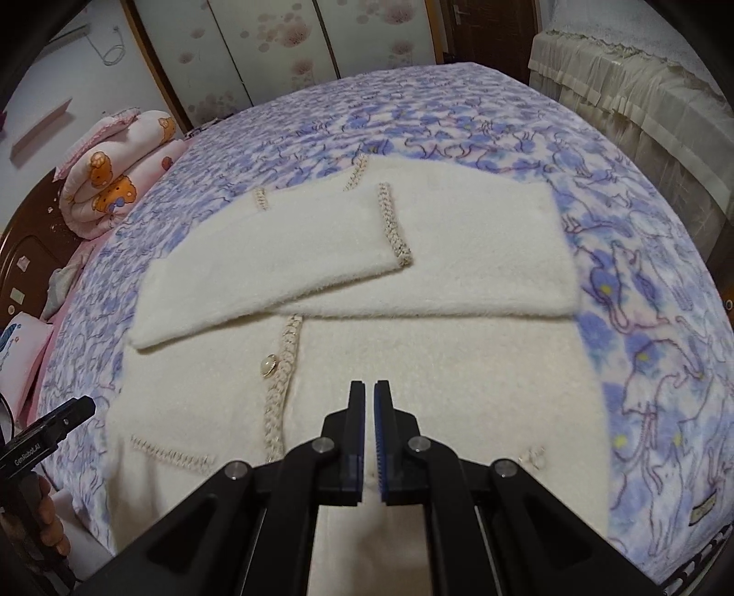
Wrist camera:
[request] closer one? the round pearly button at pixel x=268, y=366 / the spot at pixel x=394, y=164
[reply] round pearly button at pixel x=268, y=366
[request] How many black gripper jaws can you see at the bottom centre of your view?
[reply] Two jaws.
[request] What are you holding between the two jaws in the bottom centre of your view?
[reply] There is nothing held between those jaws.
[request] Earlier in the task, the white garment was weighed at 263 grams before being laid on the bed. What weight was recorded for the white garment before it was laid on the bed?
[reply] The recorded weight was 263 grams.
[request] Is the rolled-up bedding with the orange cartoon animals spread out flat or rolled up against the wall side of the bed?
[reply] It is rolled up in a bundle.
